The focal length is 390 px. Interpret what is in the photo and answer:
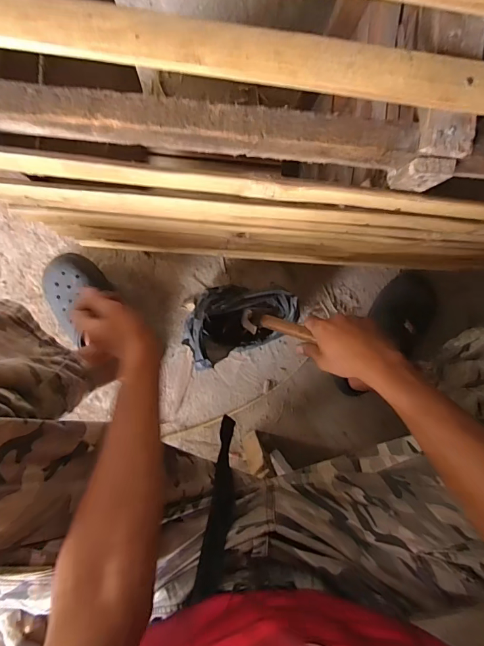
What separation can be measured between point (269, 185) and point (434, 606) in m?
0.482

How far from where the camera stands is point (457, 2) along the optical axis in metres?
0.225

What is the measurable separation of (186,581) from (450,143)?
456mm

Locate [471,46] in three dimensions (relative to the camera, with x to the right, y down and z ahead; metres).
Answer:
(0.138, -0.167, 0.237)

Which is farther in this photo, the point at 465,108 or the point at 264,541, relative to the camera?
the point at 264,541

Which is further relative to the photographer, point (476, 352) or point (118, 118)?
point (476, 352)

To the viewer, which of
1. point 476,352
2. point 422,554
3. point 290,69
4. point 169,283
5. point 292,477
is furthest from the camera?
point 169,283

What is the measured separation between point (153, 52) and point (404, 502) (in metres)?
0.475

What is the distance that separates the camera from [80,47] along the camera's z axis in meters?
0.213

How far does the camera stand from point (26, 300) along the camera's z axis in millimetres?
782

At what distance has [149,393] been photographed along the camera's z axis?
45.5 cm

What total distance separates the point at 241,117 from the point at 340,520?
437 mm

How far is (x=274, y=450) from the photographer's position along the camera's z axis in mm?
817

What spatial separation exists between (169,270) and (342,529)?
21.78 inches

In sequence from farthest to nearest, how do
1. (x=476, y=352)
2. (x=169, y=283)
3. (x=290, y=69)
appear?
(x=169, y=283) → (x=476, y=352) → (x=290, y=69)

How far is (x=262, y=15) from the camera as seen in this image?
77.4cm

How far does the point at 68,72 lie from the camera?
12.29 inches

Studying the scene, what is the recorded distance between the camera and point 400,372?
1.463ft

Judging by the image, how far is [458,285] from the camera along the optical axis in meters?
0.888

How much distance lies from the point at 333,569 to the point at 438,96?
441mm

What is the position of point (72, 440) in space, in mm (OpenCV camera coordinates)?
(-175, 121, 404)

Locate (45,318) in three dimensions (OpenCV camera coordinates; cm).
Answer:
(-39.4, -0.9, 78.7)

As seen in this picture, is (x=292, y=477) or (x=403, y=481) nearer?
(x=403, y=481)
